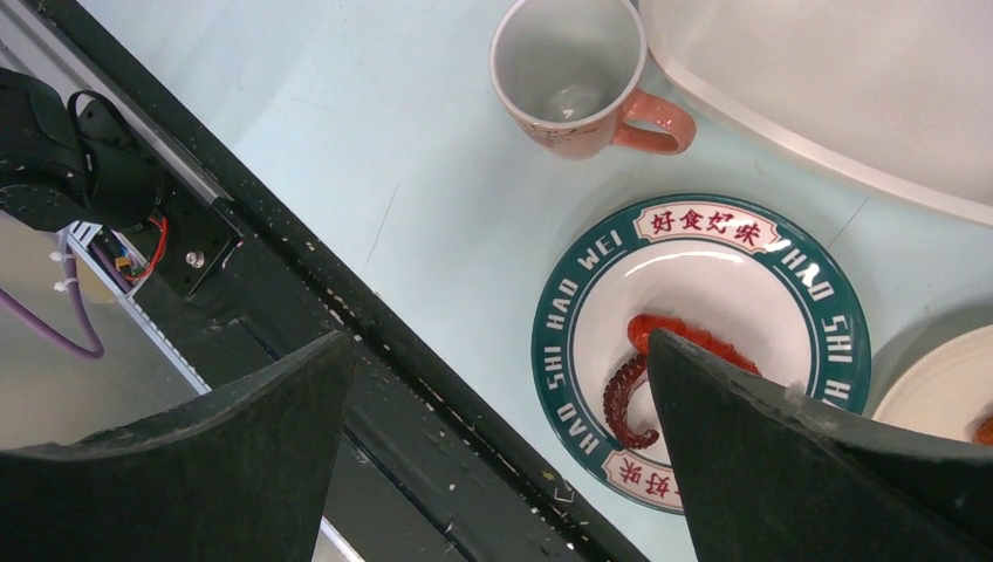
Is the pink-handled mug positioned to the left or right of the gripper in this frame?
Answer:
Right.
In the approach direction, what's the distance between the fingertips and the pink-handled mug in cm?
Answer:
Something like 22.6 centimetres.
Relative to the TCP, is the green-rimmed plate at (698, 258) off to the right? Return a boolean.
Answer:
true
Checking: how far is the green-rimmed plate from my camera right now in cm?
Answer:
Close to 33.1 centimetres.
